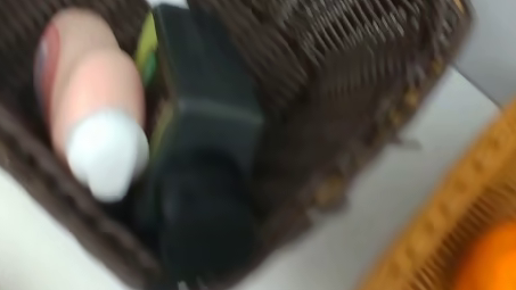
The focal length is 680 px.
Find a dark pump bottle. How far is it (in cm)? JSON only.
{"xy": [191, 201], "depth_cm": 22.5}
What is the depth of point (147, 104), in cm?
26.0
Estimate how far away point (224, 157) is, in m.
0.240
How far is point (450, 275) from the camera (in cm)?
34.7
